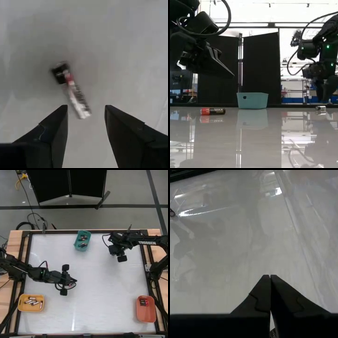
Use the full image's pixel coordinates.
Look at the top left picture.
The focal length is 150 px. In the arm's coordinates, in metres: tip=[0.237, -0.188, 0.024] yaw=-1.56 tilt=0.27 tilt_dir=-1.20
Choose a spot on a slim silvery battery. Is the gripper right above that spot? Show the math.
Slim silvery battery: at (72, 91)
Where the gripper would land: (78, 101)
Error right in the picture ≈ -0.005 m
Error up in the picture ≈ 0.009 m
Picture right, in the arm's axes = (cos(yaw), sin(yaw)) = (cos(-1.56), sin(-1.56)) = (0.011, -1.000)
Picture up, in the arm's axes = (-sin(yaw), cos(yaw)) = (1.000, 0.011)
Move = error right × picture right + error up × picture up = -0.005 × (0.011, -1.000) + 0.009 × (1.000, 0.011) = (0.009, 0.005) m
Goal = tip + move = (0.237, -0.188) + (0.009, 0.005) = (0.246, -0.183) m
Length of the move = √(0.009² + 0.005²) = 0.010 m
Lined up (within 0.02 m)? 0.010 < 0.02, so yes
